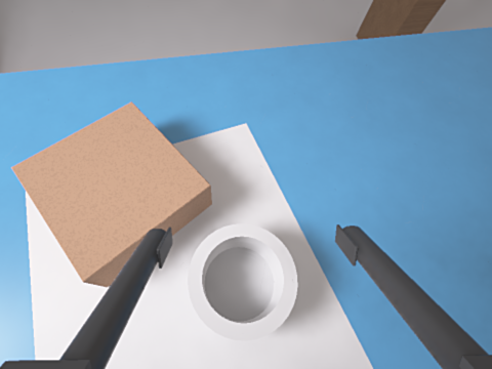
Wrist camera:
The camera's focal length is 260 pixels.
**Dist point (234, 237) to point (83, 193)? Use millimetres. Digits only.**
158

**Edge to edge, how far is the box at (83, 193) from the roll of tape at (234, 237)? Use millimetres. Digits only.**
38

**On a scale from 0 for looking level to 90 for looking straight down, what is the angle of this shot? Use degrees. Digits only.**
63

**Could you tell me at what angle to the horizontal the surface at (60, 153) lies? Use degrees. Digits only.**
0

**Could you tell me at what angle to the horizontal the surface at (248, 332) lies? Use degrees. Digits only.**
0

